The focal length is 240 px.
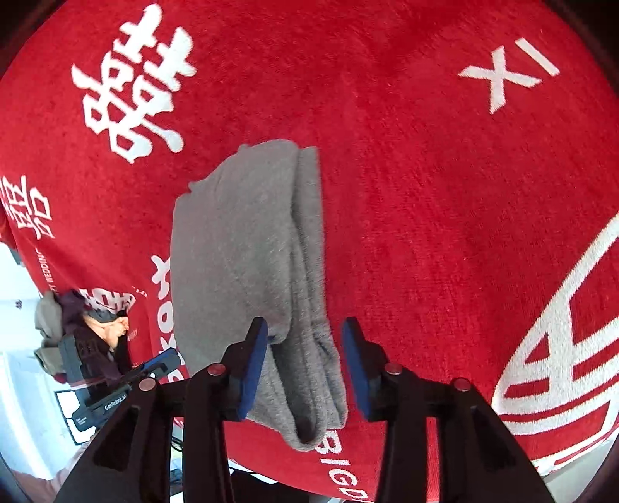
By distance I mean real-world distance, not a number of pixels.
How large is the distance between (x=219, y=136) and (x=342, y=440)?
34.9cm

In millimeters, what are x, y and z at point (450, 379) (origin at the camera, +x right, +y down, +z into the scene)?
(104, 81, 134)

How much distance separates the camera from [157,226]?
1.227 feet

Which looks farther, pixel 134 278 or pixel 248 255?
pixel 134 278

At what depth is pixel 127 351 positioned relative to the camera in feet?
2.75

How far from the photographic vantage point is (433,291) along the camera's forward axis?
0.15 m

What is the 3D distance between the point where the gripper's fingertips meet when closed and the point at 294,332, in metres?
0.04

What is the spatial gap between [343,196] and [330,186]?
1.6cm

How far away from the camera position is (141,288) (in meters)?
0.59

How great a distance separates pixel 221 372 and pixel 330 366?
10.8 centimetres

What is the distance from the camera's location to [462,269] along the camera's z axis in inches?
5.52

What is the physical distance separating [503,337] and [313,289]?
14.8 centimetres

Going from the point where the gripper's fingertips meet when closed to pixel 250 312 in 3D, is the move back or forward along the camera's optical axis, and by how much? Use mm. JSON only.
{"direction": "forward", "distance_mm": 43}

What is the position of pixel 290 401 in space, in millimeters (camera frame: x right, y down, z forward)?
(-11, 102, 158)

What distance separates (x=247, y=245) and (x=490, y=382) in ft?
0.70

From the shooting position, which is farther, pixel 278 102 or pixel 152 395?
pixel 278 102

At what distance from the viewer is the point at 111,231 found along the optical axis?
35.5 centimetres

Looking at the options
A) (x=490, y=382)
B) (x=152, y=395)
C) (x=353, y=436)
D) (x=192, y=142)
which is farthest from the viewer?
(x=192, y=142)

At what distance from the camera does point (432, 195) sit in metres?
0.15

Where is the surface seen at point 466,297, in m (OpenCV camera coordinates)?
(0.112, 0.022, 0.138)

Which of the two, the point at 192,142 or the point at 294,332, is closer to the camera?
the point at 294,332

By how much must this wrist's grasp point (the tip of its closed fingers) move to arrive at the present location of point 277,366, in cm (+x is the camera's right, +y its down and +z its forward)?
(-2.2, 3.9, 3.7)

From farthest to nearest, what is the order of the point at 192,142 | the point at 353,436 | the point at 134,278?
the point at 134,278 > the point at 192,142 > the point at 353,436

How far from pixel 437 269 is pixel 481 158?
0.303 feet

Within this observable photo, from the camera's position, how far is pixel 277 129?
23.2 cm

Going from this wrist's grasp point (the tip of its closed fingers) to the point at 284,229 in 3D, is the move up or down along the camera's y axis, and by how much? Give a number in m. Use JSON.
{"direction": "up", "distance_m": 0.062}

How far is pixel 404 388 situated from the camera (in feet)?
0.22
